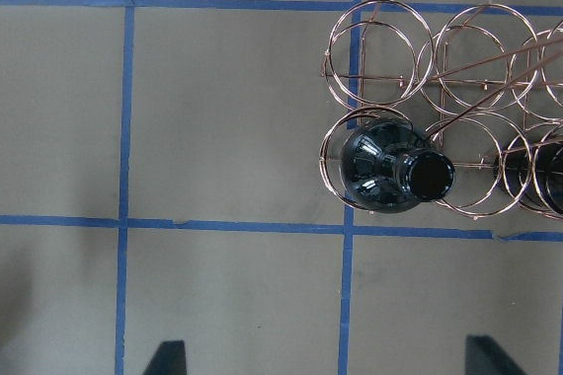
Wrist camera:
the bottle located at [395, 170] left-right offset relative to the gripper: right by 48 millimetres
the bottle located at [395, 170] approach-axis distance ahead of gripper: 102 millimetres
the bottle located at [395, 170] height off gripper centerline, wrist view: up by 55 millimetres
